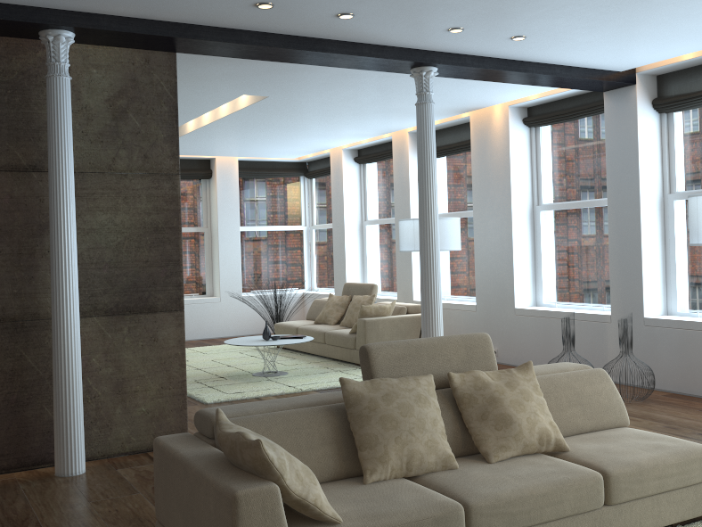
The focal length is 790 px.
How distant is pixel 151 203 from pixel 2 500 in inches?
86.4

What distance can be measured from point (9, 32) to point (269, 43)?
1.75 m

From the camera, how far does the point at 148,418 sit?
223 inches

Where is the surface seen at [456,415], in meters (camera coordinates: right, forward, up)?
(0.52, 3.94, -0.75)

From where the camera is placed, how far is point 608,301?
27.6 feet

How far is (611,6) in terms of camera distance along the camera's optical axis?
5380mm

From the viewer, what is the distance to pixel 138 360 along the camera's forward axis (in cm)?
562

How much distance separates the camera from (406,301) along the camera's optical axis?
11.1 meters

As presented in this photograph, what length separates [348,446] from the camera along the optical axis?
3.60 meters

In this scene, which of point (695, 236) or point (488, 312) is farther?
point (488, 312)

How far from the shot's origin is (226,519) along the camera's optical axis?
2.78m

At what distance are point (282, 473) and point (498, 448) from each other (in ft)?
4.31

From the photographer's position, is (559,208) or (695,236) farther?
(559,208)

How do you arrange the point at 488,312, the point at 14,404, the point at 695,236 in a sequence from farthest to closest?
the point at 488,312 > the point at 695,236 > the point at 14,404

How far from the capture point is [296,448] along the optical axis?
11.4ft

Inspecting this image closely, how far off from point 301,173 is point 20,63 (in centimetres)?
896

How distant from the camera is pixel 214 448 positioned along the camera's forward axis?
11.0 feet

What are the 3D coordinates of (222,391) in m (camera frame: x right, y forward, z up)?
(-1.30, 7.93, -1.29)

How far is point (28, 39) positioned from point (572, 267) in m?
6.07

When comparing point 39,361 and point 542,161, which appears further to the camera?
point 542,161

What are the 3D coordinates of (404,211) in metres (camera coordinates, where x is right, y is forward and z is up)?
(0.75, 11.04, 0.72)

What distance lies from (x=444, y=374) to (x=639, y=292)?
169 inches

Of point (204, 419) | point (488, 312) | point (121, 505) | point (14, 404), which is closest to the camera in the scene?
point (204, 419)
